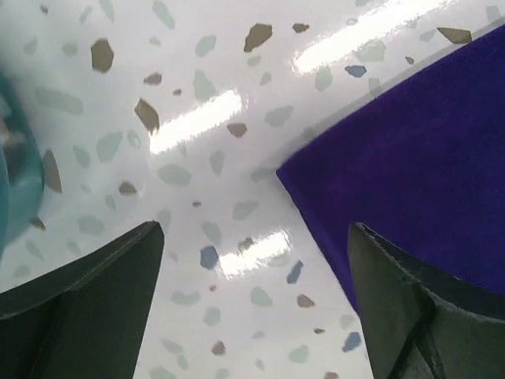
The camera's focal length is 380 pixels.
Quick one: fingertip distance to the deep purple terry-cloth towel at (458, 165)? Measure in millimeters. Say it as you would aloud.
one hundred twenty-five millimetres
